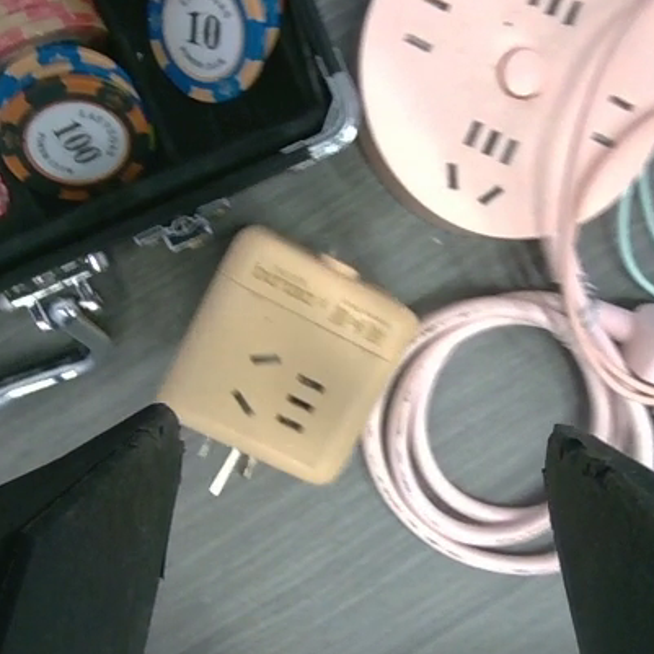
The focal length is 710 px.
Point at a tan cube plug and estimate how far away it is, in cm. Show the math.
Position in the image: (282, 379)
Edges: (188, 332), (363, 420)
Size in pixels = √((363 - 188)² + (420 - 332)²) = 196 px
Physical size ≈ 5.4 cm
Depth = focal length · physical size / size in pixels = 710 · 5.4 / 196 = 19.6 cm
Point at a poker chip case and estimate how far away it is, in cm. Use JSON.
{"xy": [13, 245], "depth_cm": 19.0}
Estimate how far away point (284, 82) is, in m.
0.203
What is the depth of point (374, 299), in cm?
19.4
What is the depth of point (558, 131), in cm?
21.9
